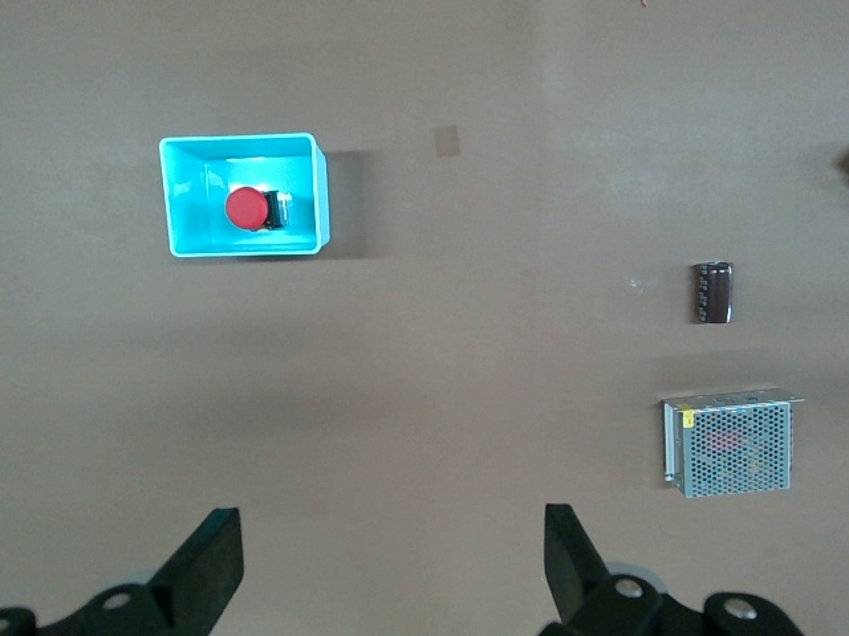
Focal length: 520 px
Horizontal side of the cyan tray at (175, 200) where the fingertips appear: right
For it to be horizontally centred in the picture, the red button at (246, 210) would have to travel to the right.
